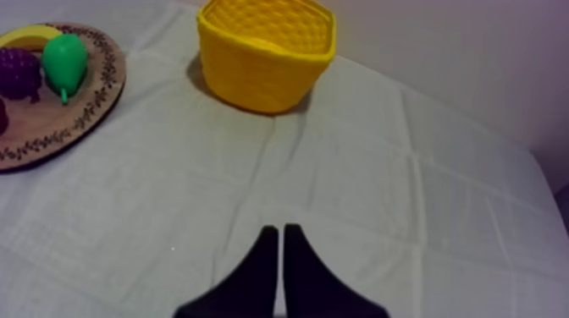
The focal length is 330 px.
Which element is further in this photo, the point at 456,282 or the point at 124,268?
the point at 456,282

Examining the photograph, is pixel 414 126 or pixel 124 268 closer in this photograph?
pixel 124 268

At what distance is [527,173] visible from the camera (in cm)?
63.6

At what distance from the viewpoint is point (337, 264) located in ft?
1.086

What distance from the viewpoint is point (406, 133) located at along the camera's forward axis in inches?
21.02

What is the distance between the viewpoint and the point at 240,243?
1.021ft

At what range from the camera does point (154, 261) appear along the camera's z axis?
0.876ft

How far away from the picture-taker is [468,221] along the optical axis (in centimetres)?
44.9

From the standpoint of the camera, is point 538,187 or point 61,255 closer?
point 61,255

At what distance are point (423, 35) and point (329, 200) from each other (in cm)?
40.9

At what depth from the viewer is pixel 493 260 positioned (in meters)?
0.414

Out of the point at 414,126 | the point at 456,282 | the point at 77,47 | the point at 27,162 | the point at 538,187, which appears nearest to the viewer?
the point at 27,162

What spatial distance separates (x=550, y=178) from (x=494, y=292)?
0.666m

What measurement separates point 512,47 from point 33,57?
2.738 ft

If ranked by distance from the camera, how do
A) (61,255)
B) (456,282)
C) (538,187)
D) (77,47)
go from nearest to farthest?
(61,255)
(77,47)
(456,282)
(538,187)

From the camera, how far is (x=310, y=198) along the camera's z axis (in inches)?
14.80

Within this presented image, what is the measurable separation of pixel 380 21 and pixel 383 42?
45mm

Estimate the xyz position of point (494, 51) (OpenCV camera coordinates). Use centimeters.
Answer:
(42.0, -22.8, 56.6)

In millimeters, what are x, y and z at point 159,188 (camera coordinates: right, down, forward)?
(-136, 28, 316)

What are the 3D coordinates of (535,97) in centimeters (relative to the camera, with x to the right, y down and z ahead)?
(57.5, -14.9, 61.7)

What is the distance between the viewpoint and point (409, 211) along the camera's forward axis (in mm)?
418

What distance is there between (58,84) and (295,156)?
315 millimetres

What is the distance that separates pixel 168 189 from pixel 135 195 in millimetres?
35
